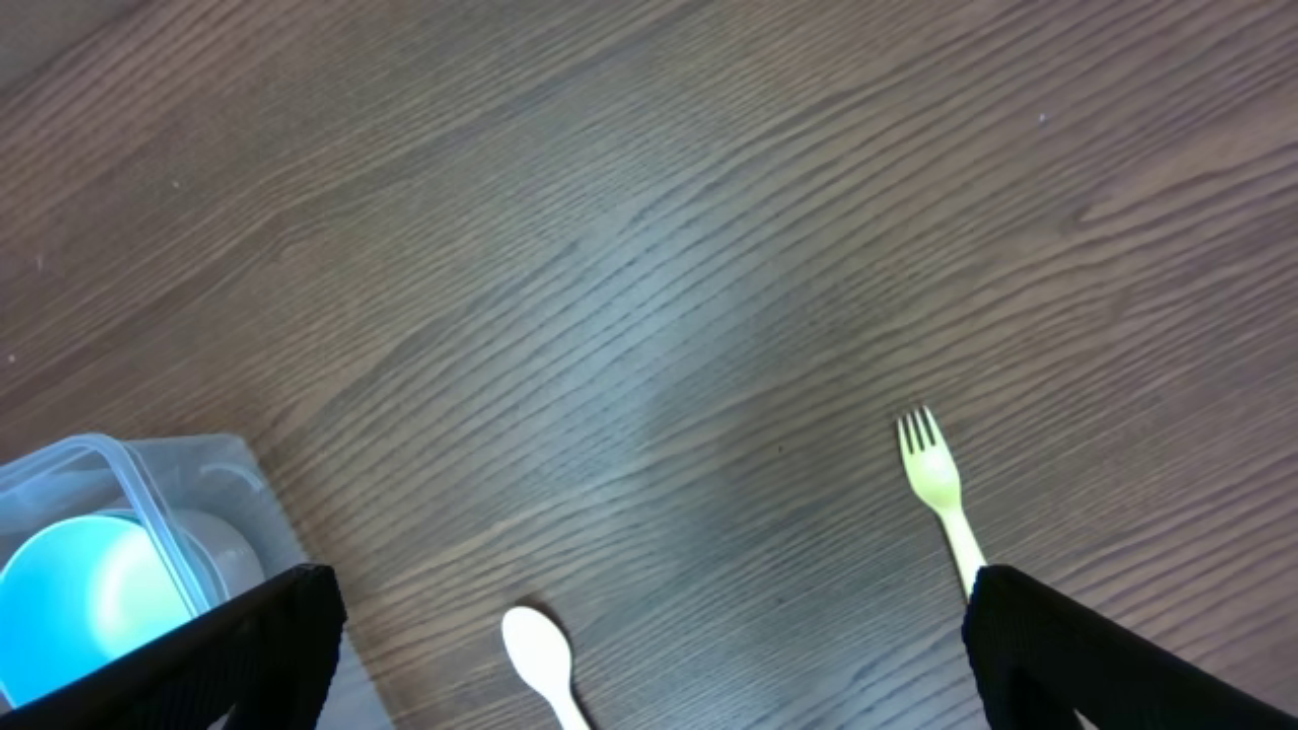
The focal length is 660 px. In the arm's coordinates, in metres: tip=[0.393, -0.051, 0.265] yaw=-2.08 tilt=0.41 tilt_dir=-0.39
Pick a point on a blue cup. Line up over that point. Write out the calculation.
Blue cup: pixel (92, 601)
Going straight down, the gripper lands at: (671, 416)
Offset right in the image ≈ -0.327 m
Offset up in the image ≈ -0.108 m
Image right, in the arm's axes = (cos(yaw), sin(yaw)) = (cos(-2.08), sin(-2.08)) = (-0.487, -0.873)
Image up, in the arm's axes = (-sin(yaw), cos(yaw)) = (0.873, -0.487)
Move = offset right × image right + offset up × image up = -0.327 × (-0.487, -0.873) + (-0.108) × (0.873, -0.487) = (0.065, 0.338) m
New position = tip + move = (0.393, -0.051) + (0.065, 0.338) = (0.458, 0.287) m
Length of the move = √(0.065² + 0.338²) = 0.344 m
Lined up before moving (within 0.02 m)? 0.344 ≥ 0.02, so no
